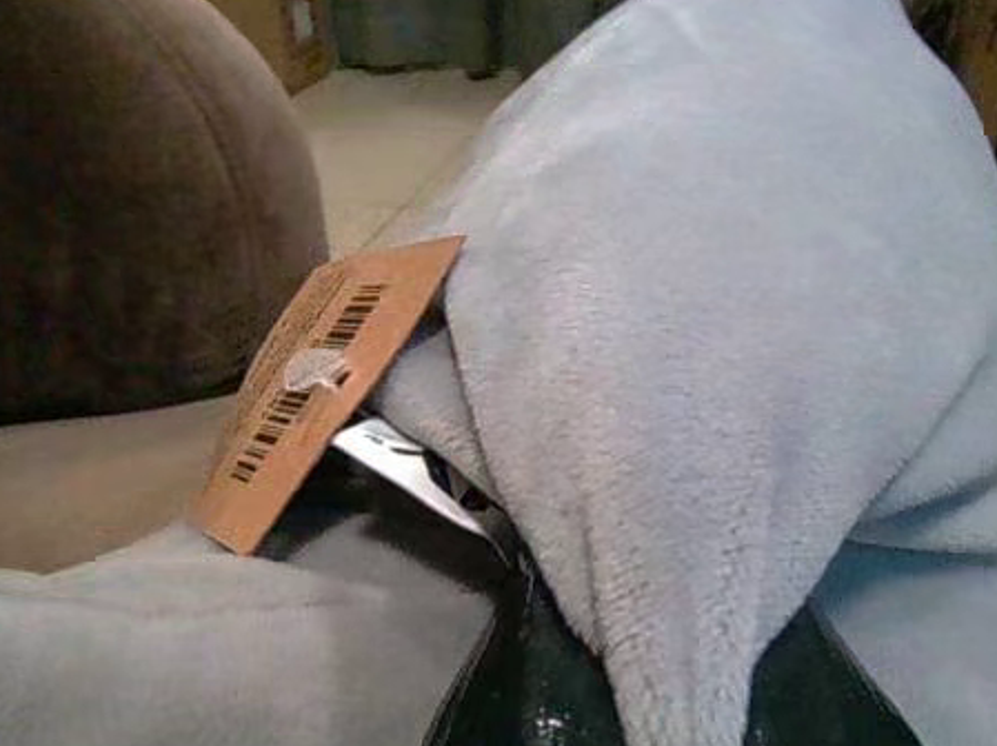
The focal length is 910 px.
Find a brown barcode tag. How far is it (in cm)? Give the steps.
Position in the image: (351, 316)
Endpoints: (199, 528), (402, 247)
Size in the image = sqrt((402 - 199)^2 + (528 - 247)^2) = 347 px
Actual size ≈ 4.9 cm
Depth = focal length * actual size / size in the image = 910 * 4.9 / 347 = 12.9 cm
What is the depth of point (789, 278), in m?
0.095
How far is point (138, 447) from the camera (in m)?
0.511
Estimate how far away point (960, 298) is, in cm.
11.2
